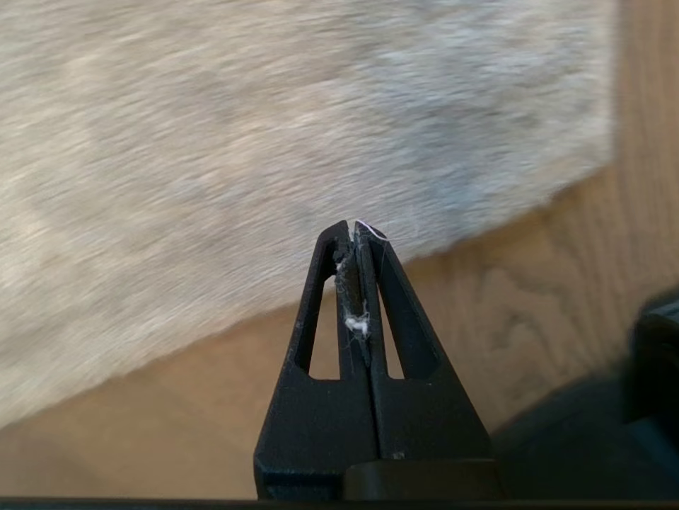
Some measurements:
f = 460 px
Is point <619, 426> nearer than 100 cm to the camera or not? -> Yes
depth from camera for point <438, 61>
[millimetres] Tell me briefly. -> The camera sees point <438, 61> at a depth of 241 mm.
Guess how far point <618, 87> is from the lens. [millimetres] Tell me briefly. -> Seen from the camera, point <618, 87> lies at a depth of 291 mm.
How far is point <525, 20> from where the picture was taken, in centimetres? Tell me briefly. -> The depth of point <525, 20> is 24 cm.
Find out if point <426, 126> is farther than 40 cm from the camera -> No
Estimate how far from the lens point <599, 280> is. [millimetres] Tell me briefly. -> The depth of point <599, 280> is 403 mm.
